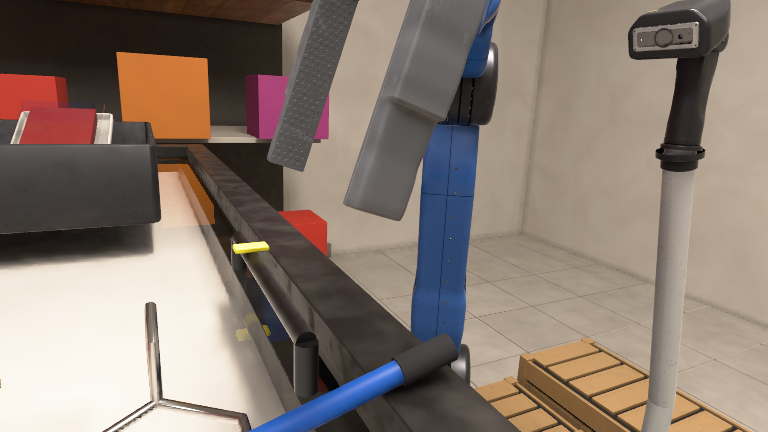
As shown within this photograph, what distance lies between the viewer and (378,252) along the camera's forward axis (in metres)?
3.61

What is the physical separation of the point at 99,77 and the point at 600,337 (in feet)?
9.60

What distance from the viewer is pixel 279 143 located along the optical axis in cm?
30.4

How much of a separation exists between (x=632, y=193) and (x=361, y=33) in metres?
2.17

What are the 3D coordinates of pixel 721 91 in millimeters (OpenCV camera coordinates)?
(1956, -721, 2730)

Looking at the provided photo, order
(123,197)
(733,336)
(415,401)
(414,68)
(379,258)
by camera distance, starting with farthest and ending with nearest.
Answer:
(379,258) > (733,336) > (123,197) > (415,401) > (414,68)

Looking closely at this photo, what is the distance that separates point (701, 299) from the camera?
2.91 meters

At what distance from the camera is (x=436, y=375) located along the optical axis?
32.6 centimetres

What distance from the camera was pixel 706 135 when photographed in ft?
9.25

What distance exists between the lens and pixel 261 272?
0.45 metres

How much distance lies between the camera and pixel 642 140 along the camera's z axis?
10.450 feet

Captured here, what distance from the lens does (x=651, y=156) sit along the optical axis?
3.14m

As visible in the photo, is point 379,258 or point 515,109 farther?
point 515,109

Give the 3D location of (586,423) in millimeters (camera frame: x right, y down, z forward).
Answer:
(484, 496, 1126)

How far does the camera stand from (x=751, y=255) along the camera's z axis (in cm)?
265.1

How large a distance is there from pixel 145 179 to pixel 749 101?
3091 millimetres

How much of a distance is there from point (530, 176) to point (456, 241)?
3.59 meters

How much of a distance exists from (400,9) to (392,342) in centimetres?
330.7

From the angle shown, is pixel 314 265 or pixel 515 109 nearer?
pixel 314 265

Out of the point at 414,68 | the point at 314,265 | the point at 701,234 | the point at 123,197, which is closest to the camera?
the point at 414,68

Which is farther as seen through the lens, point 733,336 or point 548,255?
point 548,255

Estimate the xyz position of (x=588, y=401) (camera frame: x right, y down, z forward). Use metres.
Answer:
(0.494, 0.448, 1.138)

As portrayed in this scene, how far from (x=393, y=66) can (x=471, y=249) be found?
3684 mm
